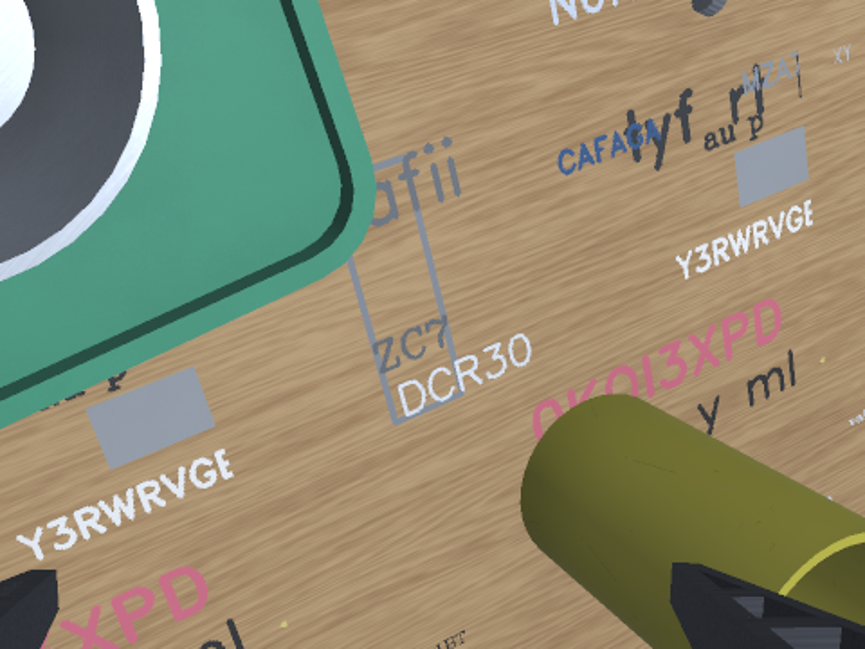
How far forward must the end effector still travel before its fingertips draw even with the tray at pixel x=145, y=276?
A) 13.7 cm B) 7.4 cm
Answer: A
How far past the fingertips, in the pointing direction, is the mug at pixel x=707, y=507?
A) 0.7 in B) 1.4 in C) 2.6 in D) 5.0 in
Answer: D
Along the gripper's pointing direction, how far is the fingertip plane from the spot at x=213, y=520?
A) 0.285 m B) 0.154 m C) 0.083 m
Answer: B
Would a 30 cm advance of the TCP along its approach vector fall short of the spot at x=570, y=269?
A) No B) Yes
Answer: A
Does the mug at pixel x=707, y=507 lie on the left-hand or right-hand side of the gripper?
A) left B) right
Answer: B
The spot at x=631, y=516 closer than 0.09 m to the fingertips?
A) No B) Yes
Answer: A
